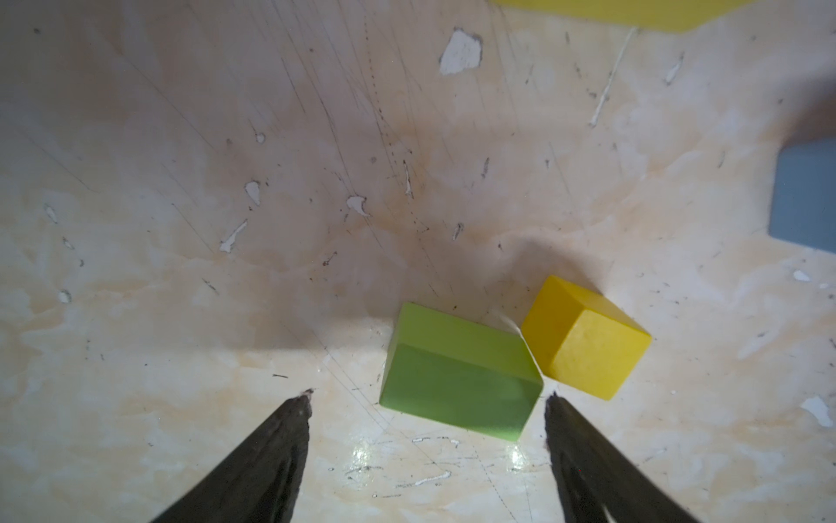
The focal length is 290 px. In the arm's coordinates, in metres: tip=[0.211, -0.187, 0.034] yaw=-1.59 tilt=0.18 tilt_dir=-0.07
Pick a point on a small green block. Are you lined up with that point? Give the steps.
Small green block: pixel (456, 371)
Where the gripper would land: (421, 411)
Offset right in the image ~ 0.012 m
Offset up in the image ~ 0.014 m
Image right, in the arm's axes = (cos(yaw), sin(yaw)) = (cos(-1.59), sin(-1.59)) = (-0.019, -1.000)
Image up, in the arm's axes = (-sin(yaw), cos(yaw)) = (1.000, -0.019)
Move = offset right * image right + offset up * image up = 0.012 * (-0.019, -1.000) + 0.014 * (1.000, -0.019) = (0.014, -0.012) m
Target = tip + move = (0.211, -0.187) + (0.014, -0.012) = (0.225, -0.199) m
Length of the move = sqrt(0.014**2 + (-0.012)**2) = 0.018 m
Lined up (within 0.02 m)? 0.018 < 0.02, so yes
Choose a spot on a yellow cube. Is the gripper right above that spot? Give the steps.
Yellow cube: pixel (584, 339)
Where the gripper would land: (421, 411)
Offset right in the image ~ 0.050 m
Offset up in the image ~ 0.025 m
Image right, in the arm's axes = (cos(yaw), sin(yaw)) = (cos(-1.59), sin(-1.59)) = (-0.019, -1.000)
Image up, in the arm's axes = (-sin(yaw), cos(yaw)) = (1.000, -0.019)
Move = offset right * image right + offset up * image up = 0.050 * (-0.019, -1.000) + 0.025 * (1.000, -0.019) = (0.024, -0.050) m
Target = tip + move = (0.211, -0.187) + (0.024, -0.050) = (0.235, -0.237) m
Length of the move = sqrt(0.024**2 + (-0.050)**2) = 0.055 m
Lined up (within 0.02 m)? 0.055 >= 0.02, so no
